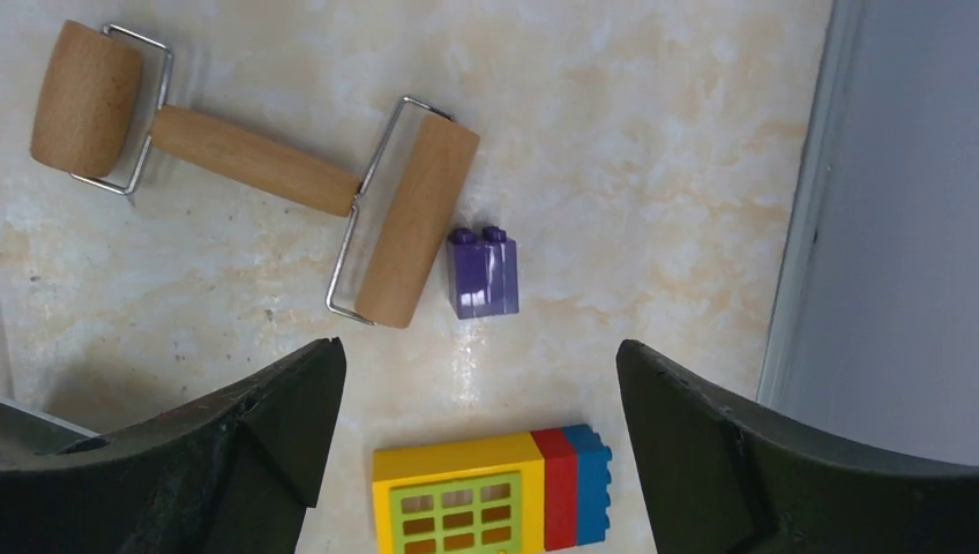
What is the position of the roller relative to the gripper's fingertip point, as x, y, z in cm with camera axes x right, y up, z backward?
(-16.3, 10.0, -5.7)
